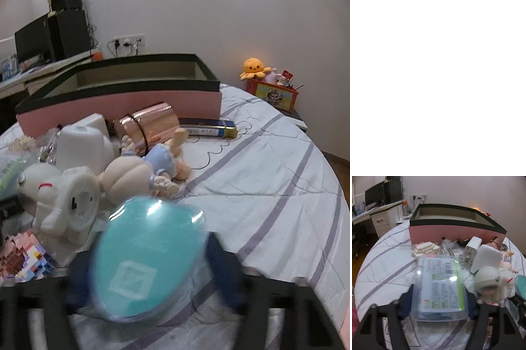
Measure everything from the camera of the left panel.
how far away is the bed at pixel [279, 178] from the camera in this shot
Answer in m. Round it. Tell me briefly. Seen from the camera, the bed at pixel [279, 178] lies at a depth of 0.16 metres.
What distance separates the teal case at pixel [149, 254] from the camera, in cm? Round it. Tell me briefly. The camera sees the teal case at pixel [149, 254] at a depth of 8 centimetres.
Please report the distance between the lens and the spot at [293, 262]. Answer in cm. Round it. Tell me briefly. From the lens, the spot at [293, 262] is about 10 centimetres away.
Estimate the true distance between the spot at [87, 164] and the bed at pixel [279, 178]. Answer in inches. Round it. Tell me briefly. As the crow flies, the spot at [87, 164] to the bed at pixel [279, 178] is 7 inches.
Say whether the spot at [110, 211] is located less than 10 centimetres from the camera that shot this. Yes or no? no
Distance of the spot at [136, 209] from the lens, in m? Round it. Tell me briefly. Seen from the camera, the spot at [136, 209] lies at a depth of 0.10 metres.
